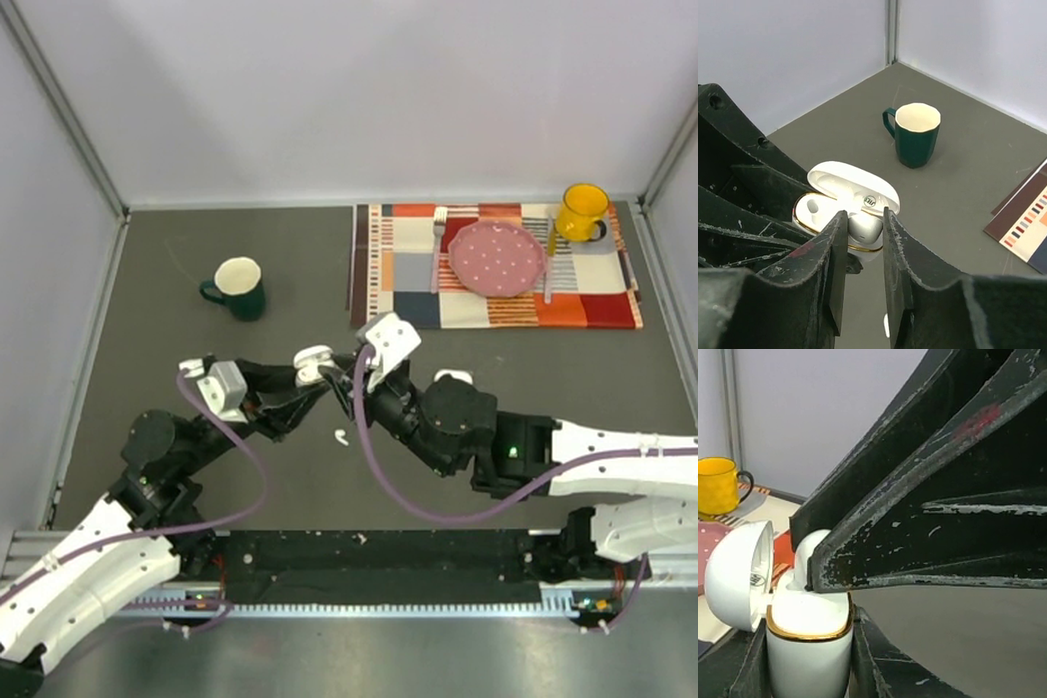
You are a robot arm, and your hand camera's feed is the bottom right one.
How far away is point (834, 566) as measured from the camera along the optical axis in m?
0.117

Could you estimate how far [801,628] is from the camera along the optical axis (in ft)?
0.337

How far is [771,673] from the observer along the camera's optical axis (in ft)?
0.351

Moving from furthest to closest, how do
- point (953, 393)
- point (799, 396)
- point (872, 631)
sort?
point (799, 396), point (953, 393), point (872, 631)

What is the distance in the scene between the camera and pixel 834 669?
4.11 inches

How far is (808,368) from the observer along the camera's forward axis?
86.6cm

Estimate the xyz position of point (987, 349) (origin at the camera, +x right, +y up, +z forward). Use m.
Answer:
(0.033, 0.051, 0.140)

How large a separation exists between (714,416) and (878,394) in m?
0.367

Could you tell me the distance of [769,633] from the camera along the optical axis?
10.4cm

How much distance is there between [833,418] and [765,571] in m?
0.799

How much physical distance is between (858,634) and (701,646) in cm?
46.3

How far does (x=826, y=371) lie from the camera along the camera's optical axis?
0.855 m

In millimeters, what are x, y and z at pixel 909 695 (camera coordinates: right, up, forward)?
(7, -31, 78)

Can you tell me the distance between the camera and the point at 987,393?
0.115 metres

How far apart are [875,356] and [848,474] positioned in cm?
72.3

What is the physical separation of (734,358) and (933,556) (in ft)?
3.024

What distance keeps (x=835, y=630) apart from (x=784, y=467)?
91.8 centimetres

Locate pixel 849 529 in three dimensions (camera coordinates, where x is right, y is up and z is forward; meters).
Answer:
(-0.006, -0.002, 0.116)

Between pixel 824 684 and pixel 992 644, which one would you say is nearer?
pixel 824 684

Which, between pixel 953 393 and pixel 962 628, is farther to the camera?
pixel 962 628

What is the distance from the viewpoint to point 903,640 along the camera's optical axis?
1.858 feet

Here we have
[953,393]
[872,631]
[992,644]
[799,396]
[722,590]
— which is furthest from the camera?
[799,396]

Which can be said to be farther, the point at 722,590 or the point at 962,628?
the point at 962,628
